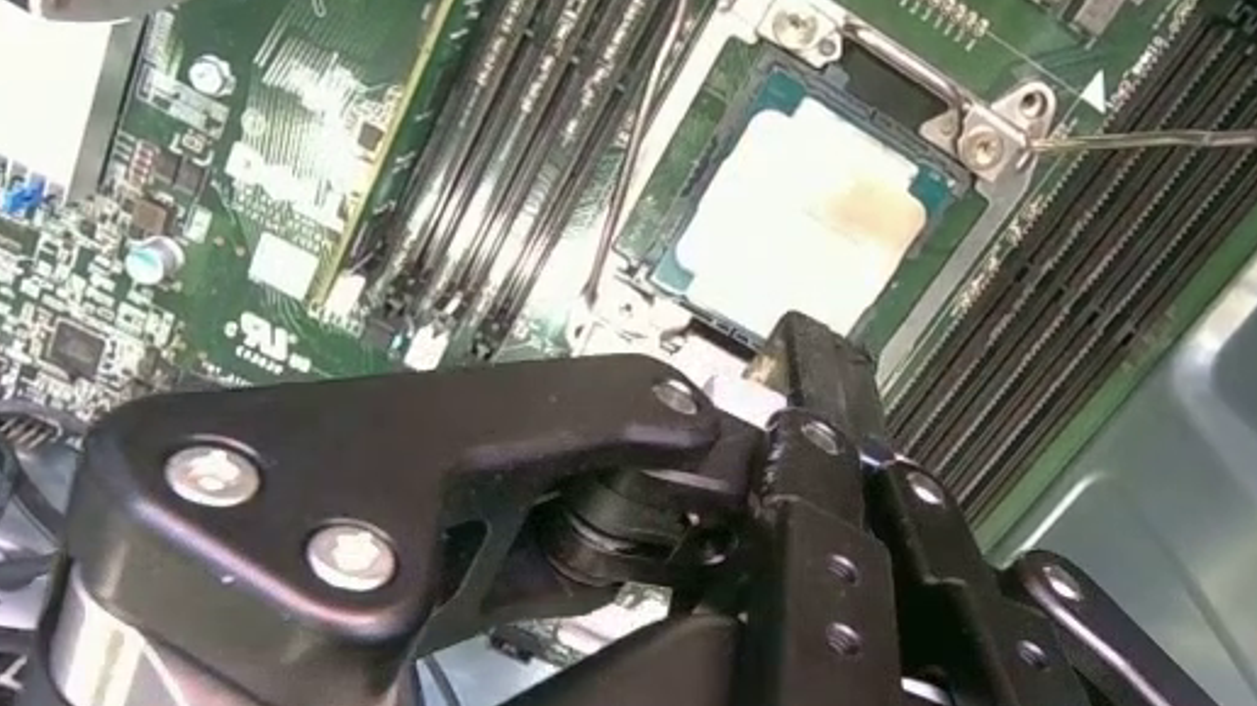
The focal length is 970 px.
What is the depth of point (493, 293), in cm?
22.0
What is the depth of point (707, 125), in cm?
20.4
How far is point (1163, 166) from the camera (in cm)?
20.7
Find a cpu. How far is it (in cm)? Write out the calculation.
Pixel: (809, 213)
Endpoints: (740, 325), (864, 132)
Apparent size = sqrt((864 - 740)**2 + (325 - 132)**2) = 229 px
Physical size ~ 4.9 cm
Depth = focal length * physical size / apparent size = 970 * 4.9 / 229 = 20.8 cm
